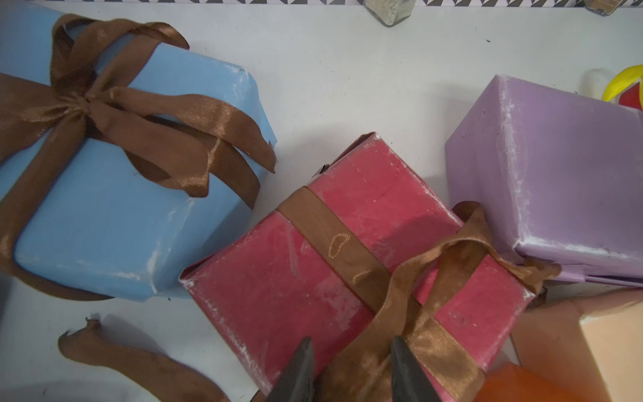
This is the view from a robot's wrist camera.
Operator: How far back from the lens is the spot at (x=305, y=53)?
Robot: Approx. 10.5 inches.
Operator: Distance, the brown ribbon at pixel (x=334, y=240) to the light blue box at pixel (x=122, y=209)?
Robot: Approx. 4.1 inches.
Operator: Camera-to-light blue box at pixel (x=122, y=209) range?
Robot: Approx. 4.3 inches.
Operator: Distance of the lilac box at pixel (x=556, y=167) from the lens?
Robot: Approx. 6.2 inches.
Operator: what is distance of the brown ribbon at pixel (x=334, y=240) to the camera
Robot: Approx. 4.8 inches.
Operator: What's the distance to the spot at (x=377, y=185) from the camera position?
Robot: Approx. 5.3 inches.
